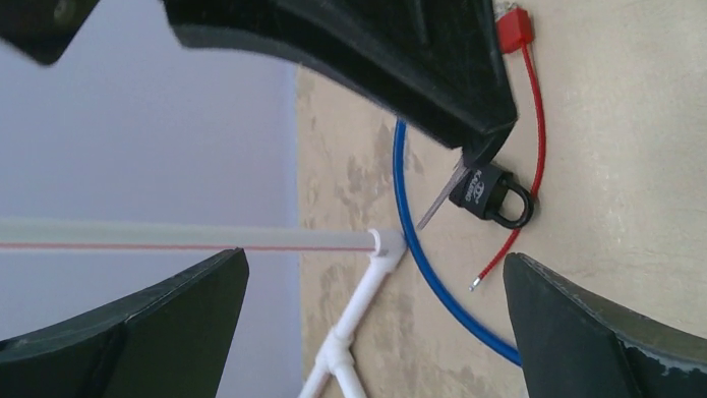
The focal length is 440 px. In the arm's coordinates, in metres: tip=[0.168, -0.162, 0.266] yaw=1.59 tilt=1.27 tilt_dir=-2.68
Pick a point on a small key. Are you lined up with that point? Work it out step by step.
Small key: at (430, 212)
Spot straight below the gripper: (684, 275)
Offset right in the picture ≈ -0.245 m
Offset up in the picture ≈ 0.075 m
Picture right, in the arm's axes = (cos(yaw), sin(yaw)) = (cos(1.59), sin(1.59)) = (-0.019, 1.000)
Picture up, in the arm's axes = (-sin(yaw), cos(yaw)) = (-1.000, -0.019)
Move = offset right × picture right + offset up × picture up = -0.245 × (-0.019, 1.000) + 0.075 × (-1.000, -0.019) = (-0.070, -0.246) m
Target = tip + move = (0.168, -0.162) + (-0.070, -0.246) = (0.098, -0.408) m
Length of the move = √((-0.070)² + (-0.246)²) = 0.256 m
Lined up (within 0.02 m)? 0.256 ≥ 0.02, so no
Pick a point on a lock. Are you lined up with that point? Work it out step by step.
Lock: at (478, 193)
Spot straight below the gripper: (684, 275)
Offset right in the picture ≈ -0.157 m
Offset up in the picture ≈ 0.079 m
Picture right, in the arm's axes = (cos(yaw), sin(yaw)) = (cos(1.59), sin(1.59)) = (-0.019, 1.000)
Picture up, in the arm's axes = (-sin(yaw), cos(yaw)) = (-1.000, -0.019)
Move = offset right × picture right + offset up × picture up = -0.157 × (-0.019, 1.000) + 0.079 × (-1.000, -0.019) = (-0.076, -0.159) m
Target = tip + move = (0.168, -0.162) + (-0.076, -0.159) = (0.092, -0.321) m
Length of the move = √((-0.076)² + (-0.159)²) = 0.176 m
Lined up (within 0.02 m)? 0.176 ≥ 0.02, so no
